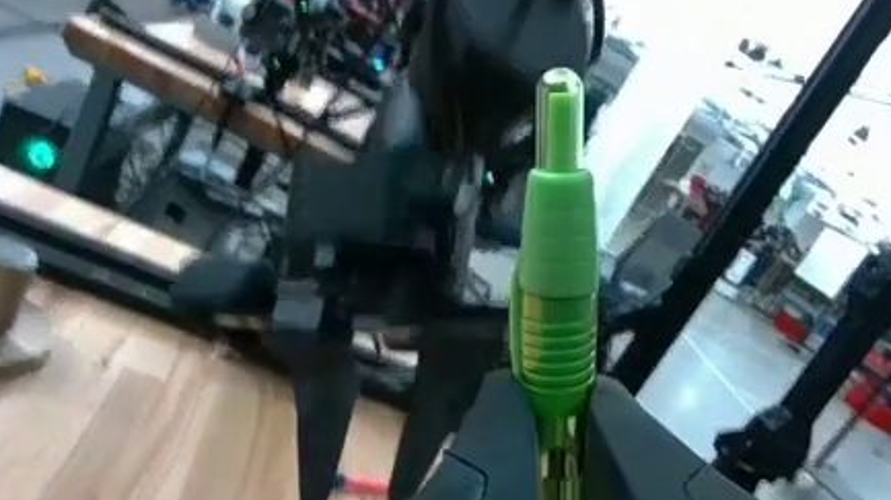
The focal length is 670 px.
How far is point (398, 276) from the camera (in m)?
0.280
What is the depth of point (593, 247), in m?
0.094
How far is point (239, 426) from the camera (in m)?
0.572
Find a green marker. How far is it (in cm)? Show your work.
Pixel: (556, 274)
Endpoints: (513, 364), (595, 366)
Span in the image = √((595 − 513)² + (366 − 364)²) = 82 px
Physical span ≈ 1.2 cm
Depth = focal length × physical span ÷ span in the image = 670 × 1.2 ÷ 82 = 9.8 cm
